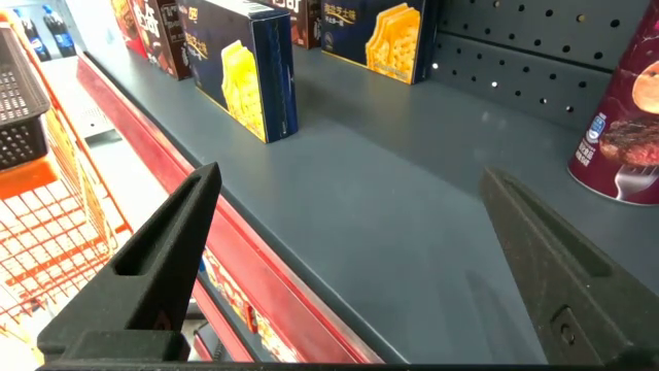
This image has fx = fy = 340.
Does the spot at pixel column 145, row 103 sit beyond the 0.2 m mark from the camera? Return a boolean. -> true
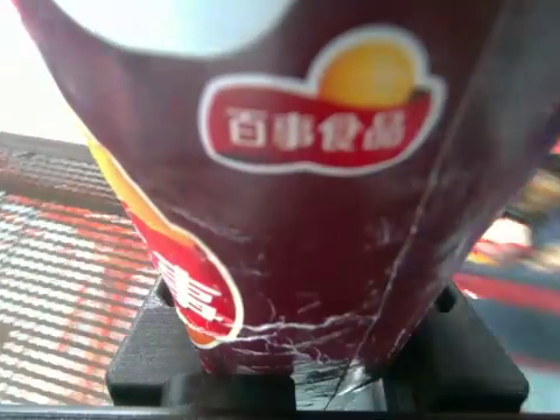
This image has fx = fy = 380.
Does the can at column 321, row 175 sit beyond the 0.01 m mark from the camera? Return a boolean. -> true
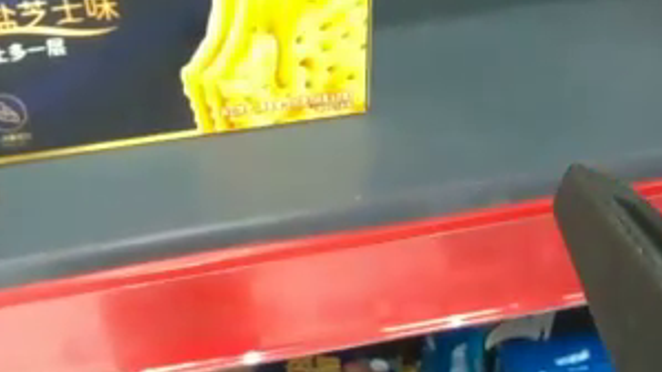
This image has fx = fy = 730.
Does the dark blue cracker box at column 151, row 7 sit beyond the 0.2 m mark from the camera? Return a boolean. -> true
